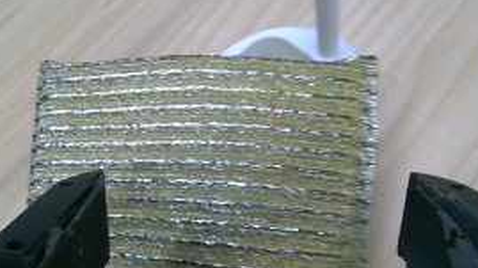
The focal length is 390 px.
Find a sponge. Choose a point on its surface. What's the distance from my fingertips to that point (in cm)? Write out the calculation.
Where the fingertips would meet: at (253, 199), depth ~ 11.4 cm
Sponge: at (208, 181), depth ~ 12.1 cm
Ahead = object depth - fingertip depth = 12.1 - 11.4 = 0.7 cm
Right of the fingertips ~ -1.3 cm
Down from the fingertips ~ -0.5 cm
Total distance = sqrt(ahead**2 + right**2 + down**2) = sqrt(0.7**2 + (-1.3)**2 + (-0.5)**2) = 1.6 cm
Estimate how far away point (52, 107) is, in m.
0.135
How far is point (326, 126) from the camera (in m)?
0.120
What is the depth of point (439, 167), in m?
0.145
